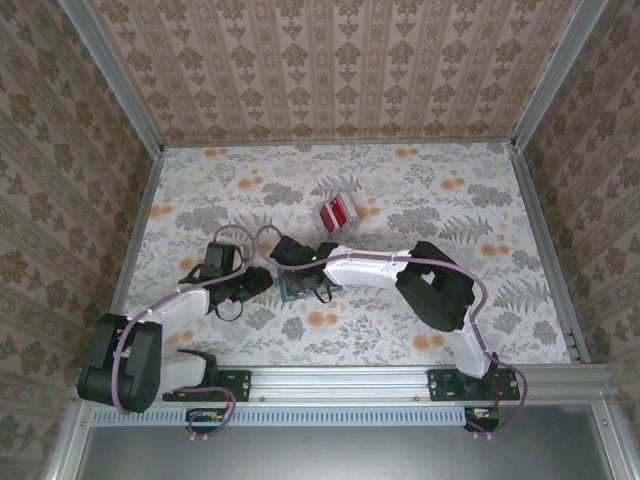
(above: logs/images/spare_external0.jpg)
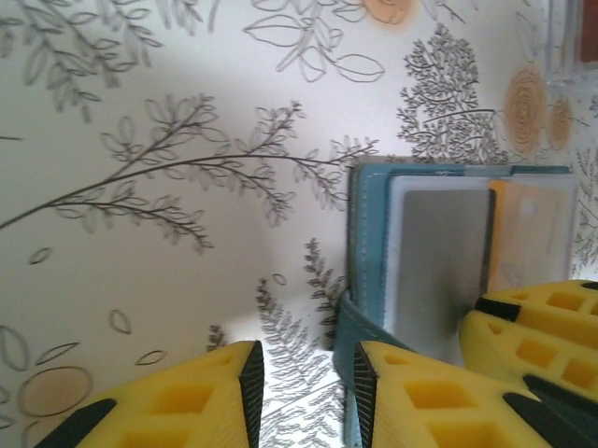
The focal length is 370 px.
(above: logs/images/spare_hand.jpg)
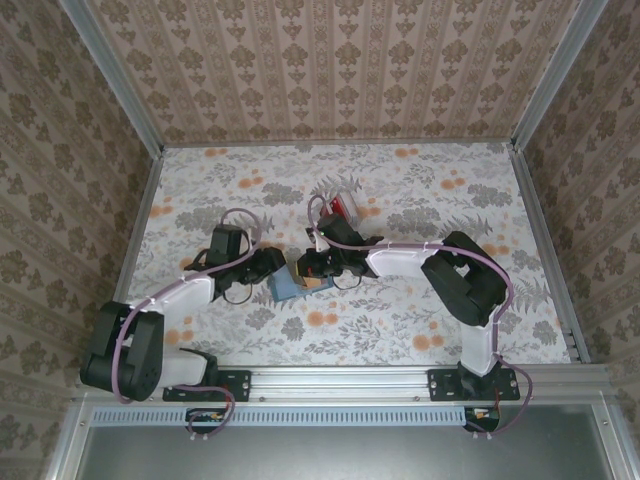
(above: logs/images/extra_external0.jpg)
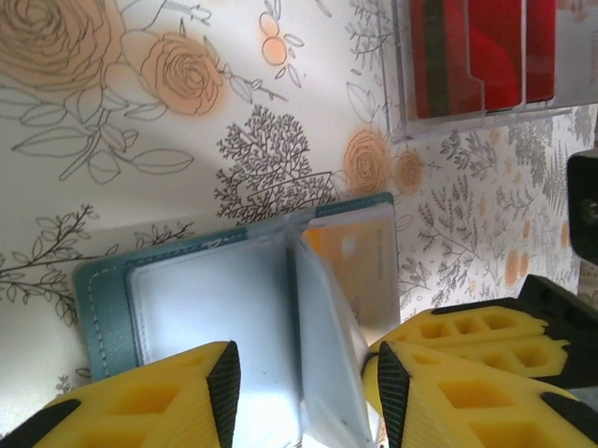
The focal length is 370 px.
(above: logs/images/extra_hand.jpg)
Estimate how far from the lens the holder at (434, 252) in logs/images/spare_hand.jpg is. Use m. 0.138
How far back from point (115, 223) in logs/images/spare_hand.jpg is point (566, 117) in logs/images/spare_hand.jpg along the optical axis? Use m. 0.125
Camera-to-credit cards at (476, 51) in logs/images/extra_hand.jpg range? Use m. 0.188
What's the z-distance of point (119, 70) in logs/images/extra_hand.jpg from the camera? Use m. 0.110
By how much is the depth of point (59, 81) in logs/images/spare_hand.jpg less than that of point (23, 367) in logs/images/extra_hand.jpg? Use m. 0.028
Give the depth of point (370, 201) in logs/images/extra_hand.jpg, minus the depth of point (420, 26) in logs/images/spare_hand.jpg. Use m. 0.063
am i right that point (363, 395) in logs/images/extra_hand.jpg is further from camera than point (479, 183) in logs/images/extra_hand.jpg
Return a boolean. False
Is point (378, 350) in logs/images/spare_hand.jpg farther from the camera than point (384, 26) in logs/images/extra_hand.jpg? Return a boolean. False
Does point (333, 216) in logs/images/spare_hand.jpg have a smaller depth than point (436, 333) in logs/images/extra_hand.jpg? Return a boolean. True
